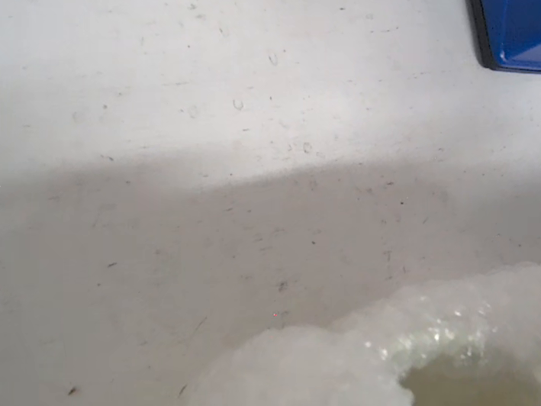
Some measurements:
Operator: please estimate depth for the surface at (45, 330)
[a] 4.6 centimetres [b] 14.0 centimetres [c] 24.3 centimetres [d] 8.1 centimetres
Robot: b
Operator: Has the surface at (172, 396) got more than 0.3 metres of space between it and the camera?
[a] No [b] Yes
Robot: a
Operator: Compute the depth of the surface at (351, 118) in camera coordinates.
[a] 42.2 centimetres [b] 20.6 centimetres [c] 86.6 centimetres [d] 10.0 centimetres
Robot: b
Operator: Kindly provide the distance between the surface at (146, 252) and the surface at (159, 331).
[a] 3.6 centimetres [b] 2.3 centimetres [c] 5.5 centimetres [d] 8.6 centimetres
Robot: b
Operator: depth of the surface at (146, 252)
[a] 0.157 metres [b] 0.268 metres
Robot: a
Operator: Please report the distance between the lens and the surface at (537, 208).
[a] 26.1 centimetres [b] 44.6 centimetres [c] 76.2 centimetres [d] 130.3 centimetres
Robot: a
